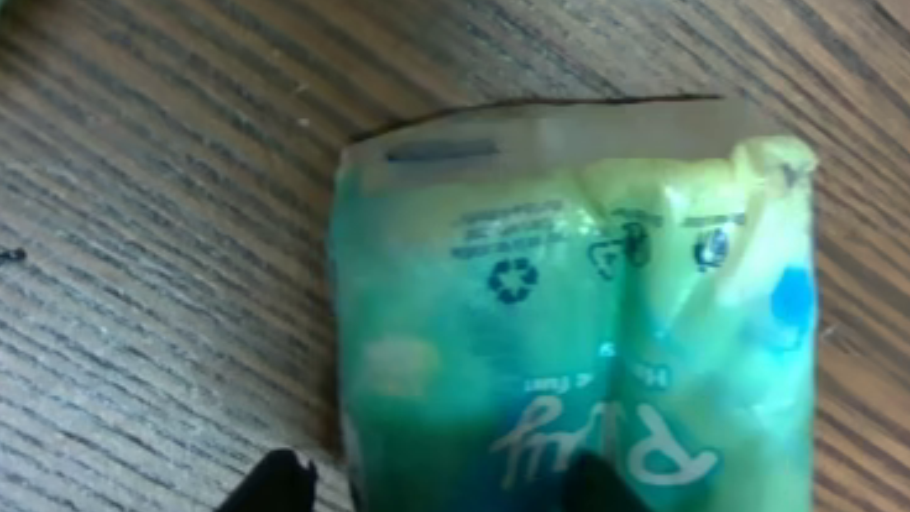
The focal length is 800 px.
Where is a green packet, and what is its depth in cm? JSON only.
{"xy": [579, 332], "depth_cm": 8.2}
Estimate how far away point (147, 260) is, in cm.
9.9
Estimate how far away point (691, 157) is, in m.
0.084
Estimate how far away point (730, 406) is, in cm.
8.6
